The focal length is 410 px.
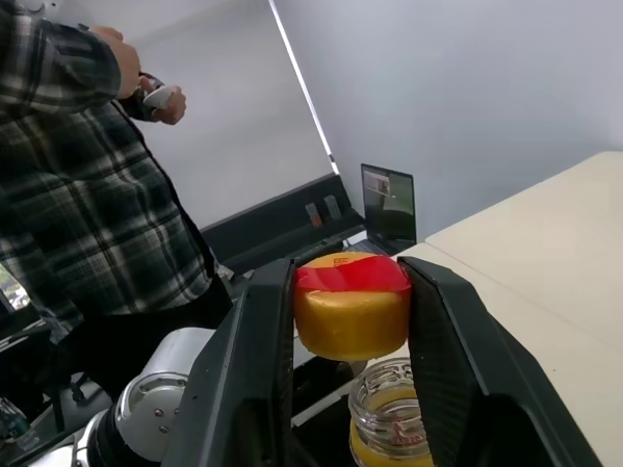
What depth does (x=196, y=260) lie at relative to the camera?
87.6 cm

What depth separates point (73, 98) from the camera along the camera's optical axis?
0.590 m

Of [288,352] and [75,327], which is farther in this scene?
[75,327]

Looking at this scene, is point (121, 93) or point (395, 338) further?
point (121, 93)

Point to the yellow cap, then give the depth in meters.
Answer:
[352, 312], 0.083 meters

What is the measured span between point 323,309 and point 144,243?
2.456 feet

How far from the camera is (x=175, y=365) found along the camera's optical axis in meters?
0.242

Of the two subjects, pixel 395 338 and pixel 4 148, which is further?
pixel 4 148

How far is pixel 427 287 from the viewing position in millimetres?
80

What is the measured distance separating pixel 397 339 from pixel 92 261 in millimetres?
741

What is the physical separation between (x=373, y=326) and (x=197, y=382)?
0.122ft

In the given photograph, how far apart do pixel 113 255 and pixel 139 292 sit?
83 mm

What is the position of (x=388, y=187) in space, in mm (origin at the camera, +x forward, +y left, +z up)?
(1012, -187, 111)

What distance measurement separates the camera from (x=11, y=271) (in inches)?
26.46

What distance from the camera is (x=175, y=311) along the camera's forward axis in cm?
80.1

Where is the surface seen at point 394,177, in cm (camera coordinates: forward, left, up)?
(96.2, -19.2, 13.0)

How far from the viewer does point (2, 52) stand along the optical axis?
51.6 cm

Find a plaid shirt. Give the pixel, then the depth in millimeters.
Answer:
(71,191), 689 millimeters

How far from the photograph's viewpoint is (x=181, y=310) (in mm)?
812
